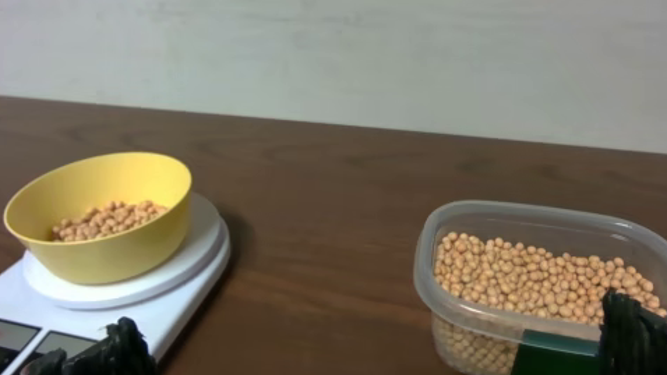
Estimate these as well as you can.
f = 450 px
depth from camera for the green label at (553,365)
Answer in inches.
approximately 9.4 inches

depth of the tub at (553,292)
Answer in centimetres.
approximately 27.5 centimetres

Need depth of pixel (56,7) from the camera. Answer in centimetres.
approximately 67.0 centimetres

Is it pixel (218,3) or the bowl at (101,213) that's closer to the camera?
the bowl at (101,213)

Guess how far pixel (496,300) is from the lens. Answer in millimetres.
approximately 264 millimetres

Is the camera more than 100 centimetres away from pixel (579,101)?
nope

